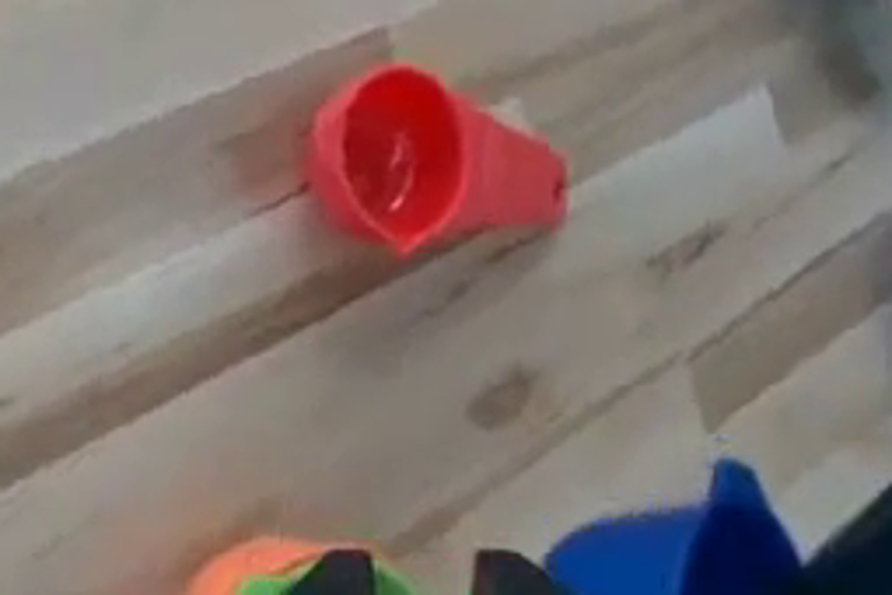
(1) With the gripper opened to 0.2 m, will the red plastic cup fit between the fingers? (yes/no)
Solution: yes
